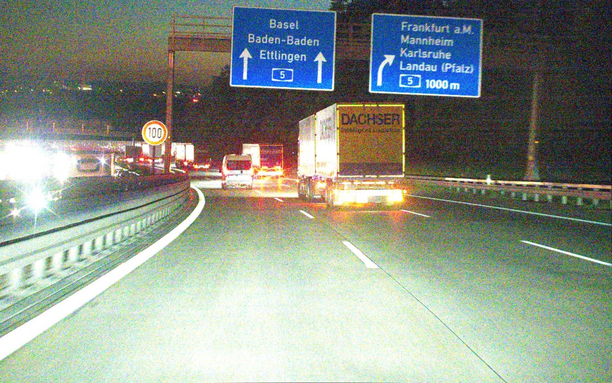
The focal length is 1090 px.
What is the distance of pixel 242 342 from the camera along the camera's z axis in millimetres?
9714

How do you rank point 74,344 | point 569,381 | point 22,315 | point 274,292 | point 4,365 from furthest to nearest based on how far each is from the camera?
point 274,292 > point 22,315 > point 74,344 > point 4,365 > point 569,381

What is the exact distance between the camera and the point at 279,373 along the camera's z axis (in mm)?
8249

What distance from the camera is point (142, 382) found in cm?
793

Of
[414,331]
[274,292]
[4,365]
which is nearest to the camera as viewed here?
[4,365]

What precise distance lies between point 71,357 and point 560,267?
999 centimetres

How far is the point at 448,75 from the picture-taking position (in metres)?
55.6

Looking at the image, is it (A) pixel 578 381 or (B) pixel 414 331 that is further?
(B) pixel 414 331

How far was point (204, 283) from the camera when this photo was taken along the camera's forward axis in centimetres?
1477

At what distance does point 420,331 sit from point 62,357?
336 cm

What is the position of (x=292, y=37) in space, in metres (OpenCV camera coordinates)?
(-0.57, -7.50, 54.87)

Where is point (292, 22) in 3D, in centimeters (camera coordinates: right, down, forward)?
(-57, -821, 5487)

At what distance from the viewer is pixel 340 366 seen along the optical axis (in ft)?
28.2

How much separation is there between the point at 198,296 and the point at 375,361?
4.86m

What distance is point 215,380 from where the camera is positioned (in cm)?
800

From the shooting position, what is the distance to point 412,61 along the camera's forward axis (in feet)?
182

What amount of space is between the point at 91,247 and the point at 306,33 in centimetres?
3730

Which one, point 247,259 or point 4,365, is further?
point 247,259

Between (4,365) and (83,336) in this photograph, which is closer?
(4,365)

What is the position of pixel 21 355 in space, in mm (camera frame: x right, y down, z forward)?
(-2370, 1396, 9171)

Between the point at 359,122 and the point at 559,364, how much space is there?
30.5 meters

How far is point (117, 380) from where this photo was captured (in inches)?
319

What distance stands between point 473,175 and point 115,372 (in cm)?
6660
